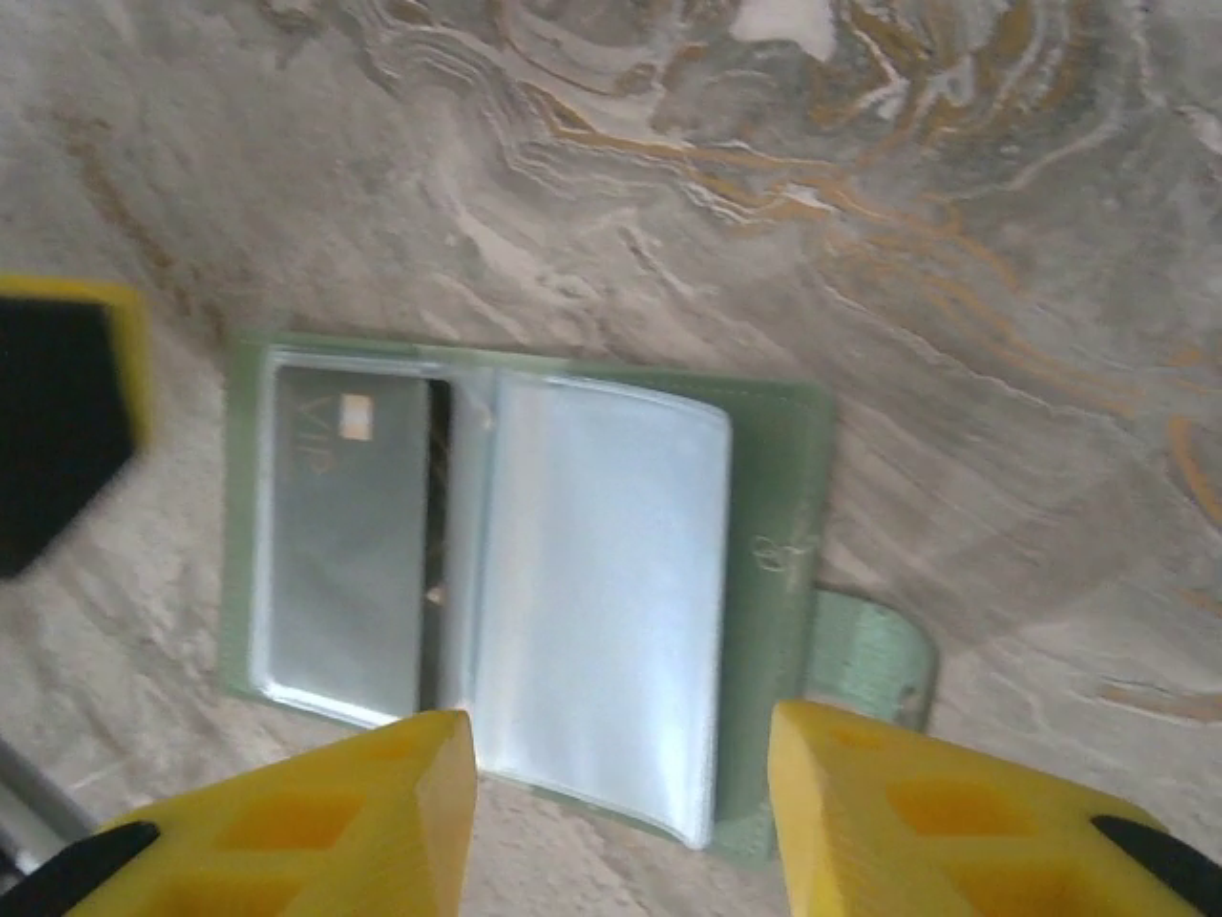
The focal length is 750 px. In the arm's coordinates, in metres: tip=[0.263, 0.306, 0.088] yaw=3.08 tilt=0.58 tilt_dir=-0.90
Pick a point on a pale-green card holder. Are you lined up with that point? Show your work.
Pale-green card holder: at (774, 554)
Where the gripper would land: (754, 615)
Error right in the picture: about 0.005 m
Error up in the picture: about 0.013 m
Picture right, in the arm's axes = (cos(yaw), sin(yaw)) = (cos(3.08), sin(3.08)) = (-0.998, 0.062)
Picture up, in the arm's axes = (-sin(yaw), cos(yaw)) = (-0.062, -0.998)
Move = error right * picture right + error up * picture up = 0.005 * (-0.998, 0.062) + 0.013 * (-0.062, -0.998) = (-0.006, -0.013) m
Target = tip + move = (0.263, 0.306) + (-0.006, -0.013) = (0.257, 0.293) m
Length of the move = sqrt((-0.006)^2 + (-0.013)^2) = 0.014 m
Lined up (within 0.02 m)? 0.014 < 0.02, so yes
